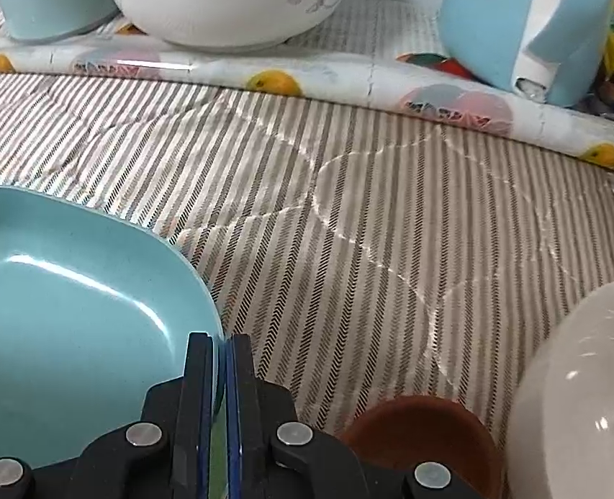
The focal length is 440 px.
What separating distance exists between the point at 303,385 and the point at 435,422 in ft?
0.201

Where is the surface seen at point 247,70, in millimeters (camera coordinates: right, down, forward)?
(-37, -120, 278)

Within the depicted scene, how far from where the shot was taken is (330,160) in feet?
0.869

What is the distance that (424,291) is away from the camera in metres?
0.221

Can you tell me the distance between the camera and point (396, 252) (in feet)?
0.763

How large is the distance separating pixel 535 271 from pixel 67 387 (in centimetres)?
24.1

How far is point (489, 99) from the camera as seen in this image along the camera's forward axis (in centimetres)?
26.8

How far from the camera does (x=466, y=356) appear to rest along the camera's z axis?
203mm

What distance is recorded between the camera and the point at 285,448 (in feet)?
0.250

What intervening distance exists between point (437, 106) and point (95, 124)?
0.761 ft

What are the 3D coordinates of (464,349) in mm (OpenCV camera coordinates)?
(79, 48, 205)

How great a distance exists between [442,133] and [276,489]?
266 millimetres

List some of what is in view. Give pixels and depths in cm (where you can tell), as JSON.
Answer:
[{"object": "fruit-print mat", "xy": [282, 78], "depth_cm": 27.7}, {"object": "white bowl", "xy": [613, 435]}]

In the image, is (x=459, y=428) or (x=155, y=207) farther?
(x=155, y=207)

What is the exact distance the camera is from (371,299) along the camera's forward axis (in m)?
0.217

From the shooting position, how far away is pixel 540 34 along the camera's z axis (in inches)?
9.08

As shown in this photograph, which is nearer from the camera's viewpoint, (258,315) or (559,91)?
(258,315)

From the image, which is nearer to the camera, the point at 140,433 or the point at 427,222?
the point at 140,433
